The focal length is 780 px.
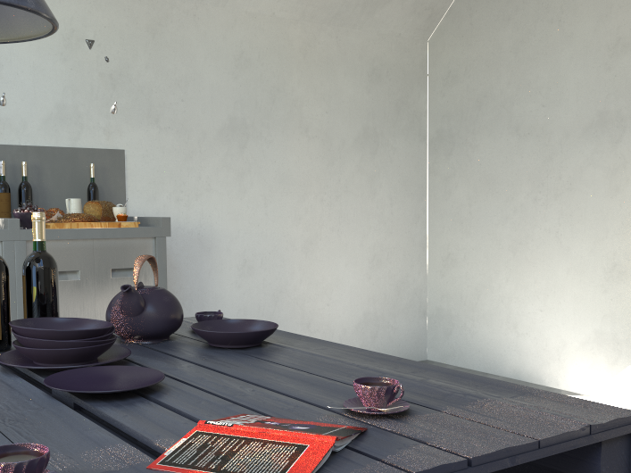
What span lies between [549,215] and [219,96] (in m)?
2.19

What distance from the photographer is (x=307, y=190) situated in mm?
5190

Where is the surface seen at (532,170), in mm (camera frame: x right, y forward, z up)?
(1389, 5118, 424)

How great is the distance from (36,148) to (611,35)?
332cm

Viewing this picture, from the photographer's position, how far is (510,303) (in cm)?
528

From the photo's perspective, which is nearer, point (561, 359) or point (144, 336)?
point (144, 336)

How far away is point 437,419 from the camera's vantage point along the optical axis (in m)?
1.32

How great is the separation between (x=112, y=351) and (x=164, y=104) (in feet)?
9.67

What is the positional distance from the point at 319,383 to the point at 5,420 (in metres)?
0.61

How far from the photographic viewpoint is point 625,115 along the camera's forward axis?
15.1 ft

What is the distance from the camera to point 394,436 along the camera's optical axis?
122 centimetres

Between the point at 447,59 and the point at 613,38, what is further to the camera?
the point at 447,59

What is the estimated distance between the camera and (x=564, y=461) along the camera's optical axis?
1.39m

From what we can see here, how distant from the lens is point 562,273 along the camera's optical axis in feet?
16.3

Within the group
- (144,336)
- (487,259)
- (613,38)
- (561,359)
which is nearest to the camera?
(144,336)

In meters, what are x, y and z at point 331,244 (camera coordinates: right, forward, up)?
(0.10, 5.33, -0.05)

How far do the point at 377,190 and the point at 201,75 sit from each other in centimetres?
156

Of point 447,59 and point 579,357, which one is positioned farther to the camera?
point 447,59

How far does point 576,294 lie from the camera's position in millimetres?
4884

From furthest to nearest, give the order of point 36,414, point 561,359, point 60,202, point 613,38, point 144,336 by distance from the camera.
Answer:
1. point 561,359
2. point 613,38
3. point 60,202
4. point 144,336
5. point 36,414

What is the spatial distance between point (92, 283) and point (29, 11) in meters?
2.44

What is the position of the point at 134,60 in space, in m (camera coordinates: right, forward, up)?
(-1.02, 4.43, 1.00)

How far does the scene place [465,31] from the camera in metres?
5.54
